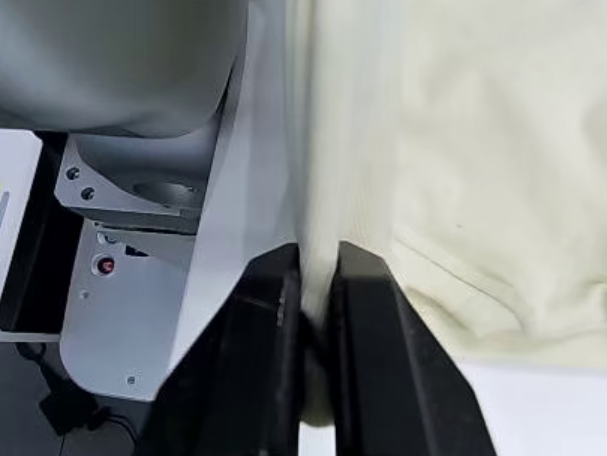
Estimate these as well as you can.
Input: Depth reading at the spot at pixel 207,290?
(a) 6.4 cm
(b) 20.2 cm
(c) 11.3 cm
(d) 35.9 cm
Output: b
Input: What distance is the hem near 454,287 from the camera at?
(a) 17.8 cm
(b) 26.7 cm
(c) 11.9 cm
Output: a
Input: Kindly provide the distance between the hem near 454,287 and the spot at pixel 213,126.
(a) 13.5 cm
(b) 6.2 cm
Output: a
Input: Hey, which is nearer the camera, the spot at pixel 489,92 or the spot at pixel 48,396?
(a) the spot at pixel 489,92
(b) the spot at pixel 48,396
Output: a
Input: Quick one: depth of the spot at pixel 594,95?
(a) 38.1 cm
(b) 19.5 cm
(c) 10.0 cm
Output: b
Input: How far from the spot at pixel 48,396 is the spot at pixel 471,279?
(a) 62.6 cm
(b) 89.9 cm
Output: b
